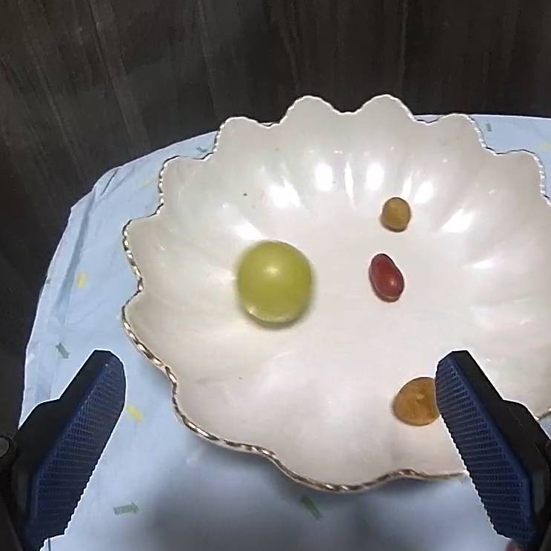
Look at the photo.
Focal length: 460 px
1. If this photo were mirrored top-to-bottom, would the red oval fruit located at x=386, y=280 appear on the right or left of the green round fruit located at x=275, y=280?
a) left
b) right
b
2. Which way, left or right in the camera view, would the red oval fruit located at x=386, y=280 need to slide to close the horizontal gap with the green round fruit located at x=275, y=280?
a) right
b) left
b
